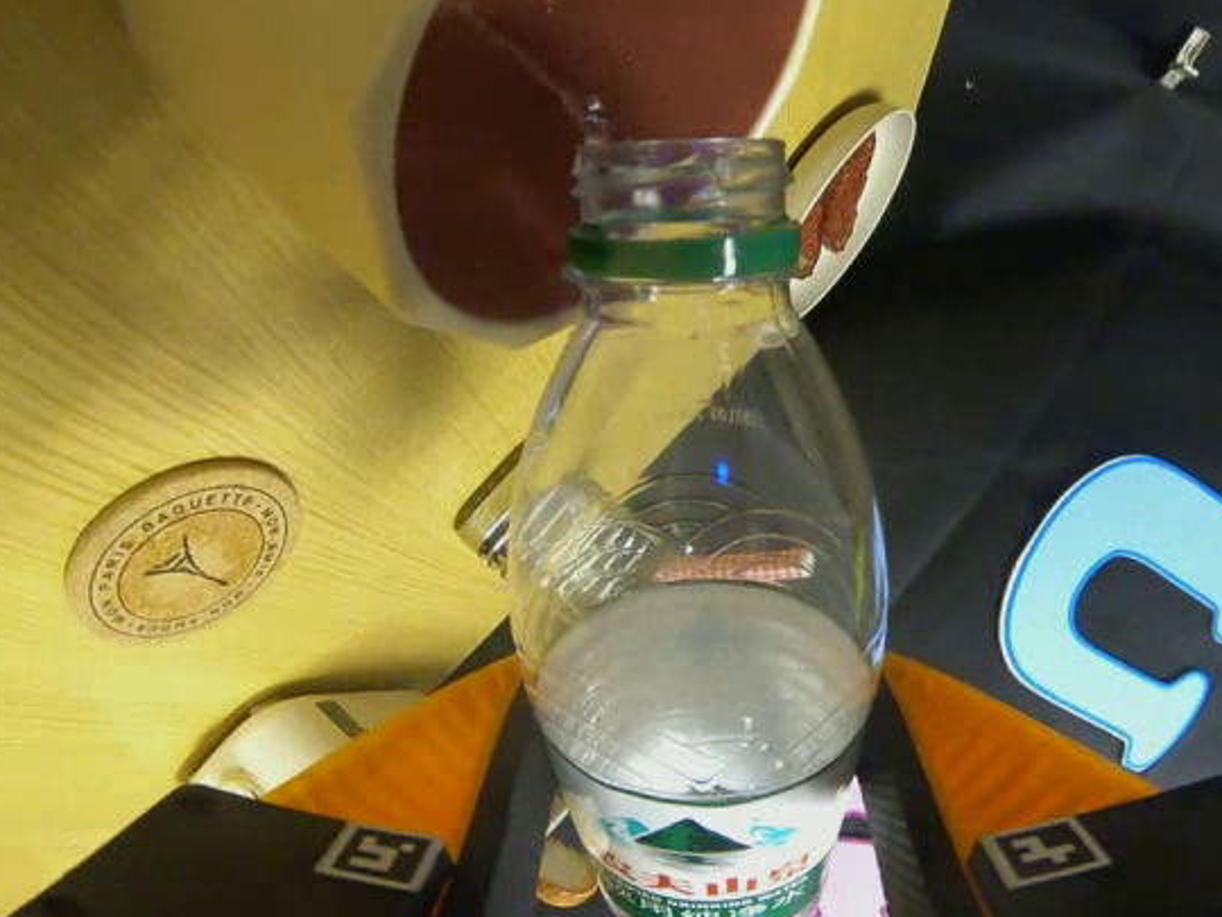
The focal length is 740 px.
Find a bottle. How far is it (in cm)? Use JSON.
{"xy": [698, 540], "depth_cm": 9.0}
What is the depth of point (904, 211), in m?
0.810
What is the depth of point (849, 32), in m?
0.423
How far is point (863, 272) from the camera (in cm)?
77.3
